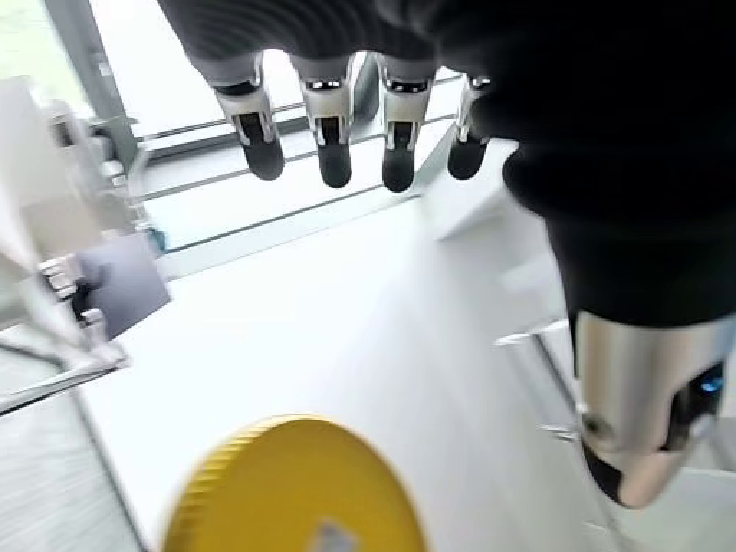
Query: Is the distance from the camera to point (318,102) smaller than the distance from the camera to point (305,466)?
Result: Yes.
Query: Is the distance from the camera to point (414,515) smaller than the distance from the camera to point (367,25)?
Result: No.
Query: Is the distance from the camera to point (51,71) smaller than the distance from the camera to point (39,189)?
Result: No.
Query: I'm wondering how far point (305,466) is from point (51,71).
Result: ~1490 millimeters.
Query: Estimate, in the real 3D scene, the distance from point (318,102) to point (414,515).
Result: ~283 millimeters.
